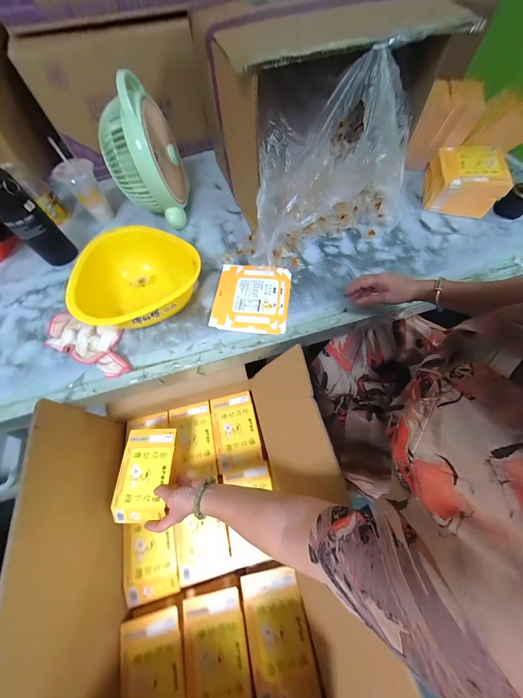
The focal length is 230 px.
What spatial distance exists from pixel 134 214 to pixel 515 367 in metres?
0.783

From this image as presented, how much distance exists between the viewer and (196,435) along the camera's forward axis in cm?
55.0

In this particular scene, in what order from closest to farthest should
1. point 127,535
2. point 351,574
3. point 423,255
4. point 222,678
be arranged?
point 351,574, point 222,678, point 127,535, point 423,255

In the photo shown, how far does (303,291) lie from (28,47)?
81.6cm

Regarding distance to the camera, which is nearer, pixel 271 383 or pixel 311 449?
pixel 311 449

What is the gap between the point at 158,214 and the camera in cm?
60.1

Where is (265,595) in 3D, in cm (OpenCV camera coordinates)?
(0.7, 45.6, 42.3)

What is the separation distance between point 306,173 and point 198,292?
1.071 feet

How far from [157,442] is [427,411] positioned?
1.533 feet

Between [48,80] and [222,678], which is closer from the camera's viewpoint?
[222,678]

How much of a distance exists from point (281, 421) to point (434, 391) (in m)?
0.292

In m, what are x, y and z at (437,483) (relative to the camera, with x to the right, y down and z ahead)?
(0.136, 0.104, 0.177)

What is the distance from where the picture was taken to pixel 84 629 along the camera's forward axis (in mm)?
390

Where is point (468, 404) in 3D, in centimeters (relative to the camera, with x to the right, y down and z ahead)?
(17.8, 4.8, 19.6)

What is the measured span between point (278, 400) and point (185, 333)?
24.0 cm

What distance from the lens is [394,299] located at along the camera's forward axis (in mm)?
412

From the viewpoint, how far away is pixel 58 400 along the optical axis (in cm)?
40.5

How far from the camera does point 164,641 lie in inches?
15.89

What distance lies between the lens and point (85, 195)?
561mm

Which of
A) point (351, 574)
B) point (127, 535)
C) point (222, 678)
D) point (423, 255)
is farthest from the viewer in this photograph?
point (423, 255)

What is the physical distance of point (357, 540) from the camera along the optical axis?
196 mm

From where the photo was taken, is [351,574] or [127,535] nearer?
[351,574]

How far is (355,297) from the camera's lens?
48.1 cm
